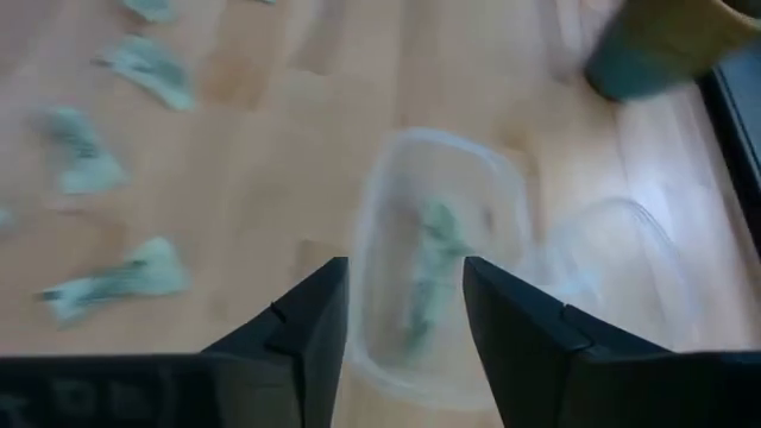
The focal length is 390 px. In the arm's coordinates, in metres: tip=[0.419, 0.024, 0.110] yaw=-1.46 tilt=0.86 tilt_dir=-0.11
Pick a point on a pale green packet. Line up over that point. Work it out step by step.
Pale green packet: at (140, 60)
Going straight down, the gripper lands at: (343, 341)
Error right in the picture ≈ -0.139 m
Error up in the picture ≈ 0.161 m
Picture right, in the arm's axes = (cos(yaw), sin(yaw)) = (cos(-1.46), sin(-1.46)) = (0.111, -0.994)
Picture up, in the arm's axes = (-sin(yaw), cos(yaw)) = (0.994, 0.111)
Move = error right × picture right + error up × picture up = -0.139 × (0.111, -0.994) + 0.161 × (0.994, 0.111) = (0.145, 0.156) m
Goal = tip + move = (0.419, 0.024) + (0.145, 0.156) = (0.564, 0.180) m
Distance to move = √(0.145² + 0.156²) = 0.213 m
Lined up already (within 0.02 m)? 0.213 ≥ 0.02, so no
